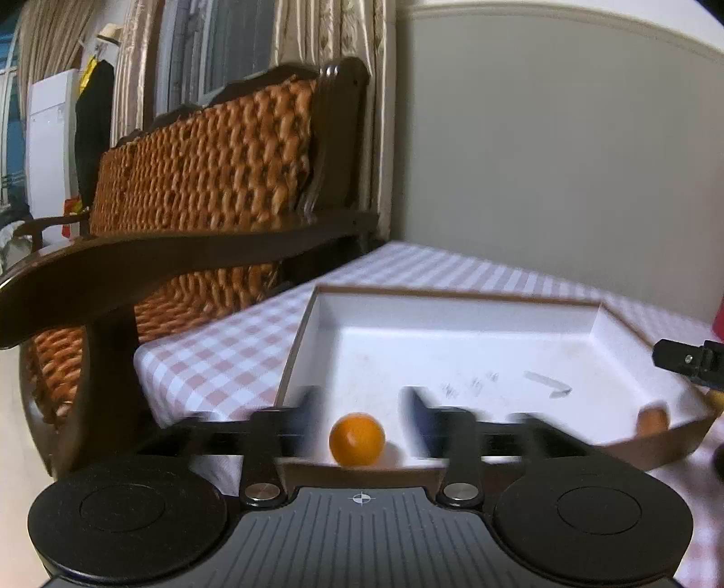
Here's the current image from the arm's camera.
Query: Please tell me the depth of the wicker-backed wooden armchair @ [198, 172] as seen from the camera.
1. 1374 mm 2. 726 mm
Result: 2.
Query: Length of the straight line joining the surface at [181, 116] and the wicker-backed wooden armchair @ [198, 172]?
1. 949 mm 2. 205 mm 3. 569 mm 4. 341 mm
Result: 4.
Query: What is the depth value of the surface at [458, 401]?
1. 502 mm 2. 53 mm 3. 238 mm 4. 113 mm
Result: 3.
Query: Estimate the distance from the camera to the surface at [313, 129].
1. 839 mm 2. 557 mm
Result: 2.
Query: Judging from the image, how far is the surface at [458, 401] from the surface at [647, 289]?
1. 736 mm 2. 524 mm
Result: 2.
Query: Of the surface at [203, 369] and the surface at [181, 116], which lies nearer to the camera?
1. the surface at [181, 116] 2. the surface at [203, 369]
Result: 2.
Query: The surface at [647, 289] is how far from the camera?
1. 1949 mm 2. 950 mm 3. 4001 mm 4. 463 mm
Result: 4.
